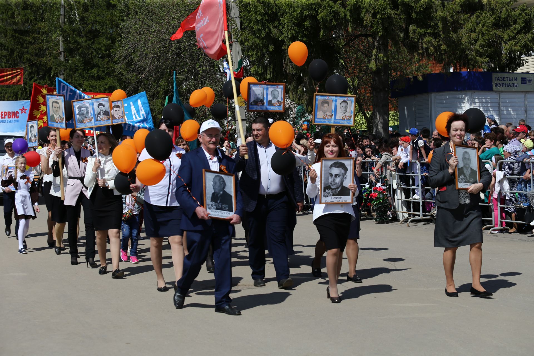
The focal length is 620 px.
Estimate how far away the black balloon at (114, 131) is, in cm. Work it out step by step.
Endpoints: (117, 124), (117, 141)
Real size: about 28.0 cm
Apparent size = 141 - 124 = 17 px
Depth = focal length * real size / apparent size = 620 * 28.0 / 17 = 1021.2 cm
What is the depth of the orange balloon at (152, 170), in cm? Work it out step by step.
Endpoints: (135, 171), (165, 171)
Real size: about 30.1 cm
Apparent size = 165 - 135 = 30 px
Depth = focal length * real size / apparent size = 620 * 30.1 / 30 = 622.1 cm
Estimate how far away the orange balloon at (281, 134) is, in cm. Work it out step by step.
Endpoints: (282, 120), (282, 148)
Real size: about 30.0 cm
Apparent size = 148 - 120 = 28 px
Depth = focal length * real size / apparent size = 620 * 30.0 / 28 = 664.3 cm
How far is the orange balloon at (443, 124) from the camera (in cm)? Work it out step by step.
Endpoints: (447, 111), (442, 136)
Real size: about 29.4 cm
Apparent size = sqrt((447 - 442)^2 + (136 - 111)^2) = 25 px
Depth = focal length * real size / apparent size = 620 * 29.4 / 25 = 729.1 cm
